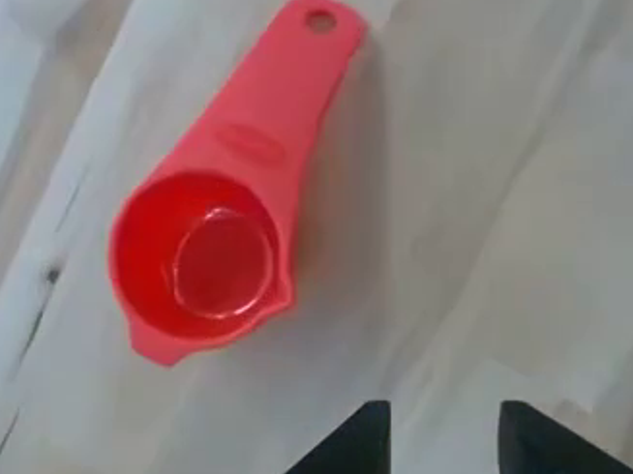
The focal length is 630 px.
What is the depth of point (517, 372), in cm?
23.1
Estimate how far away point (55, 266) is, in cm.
24.5
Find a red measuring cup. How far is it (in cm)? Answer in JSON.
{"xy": [200, 252], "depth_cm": 23.1}
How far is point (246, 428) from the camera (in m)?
0.24
